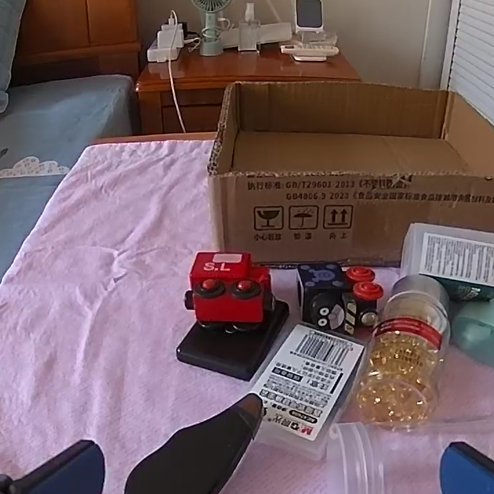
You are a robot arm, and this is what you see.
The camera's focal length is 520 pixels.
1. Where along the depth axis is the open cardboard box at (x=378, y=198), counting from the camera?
0.343 meters
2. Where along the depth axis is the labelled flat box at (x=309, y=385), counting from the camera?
0.284 meters
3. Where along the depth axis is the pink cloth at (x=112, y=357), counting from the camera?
0.314 meters
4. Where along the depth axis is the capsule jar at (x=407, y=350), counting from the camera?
0.256 meters
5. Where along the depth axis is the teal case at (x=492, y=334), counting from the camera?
0.304 meters
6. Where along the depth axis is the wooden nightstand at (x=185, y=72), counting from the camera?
0.997 meters
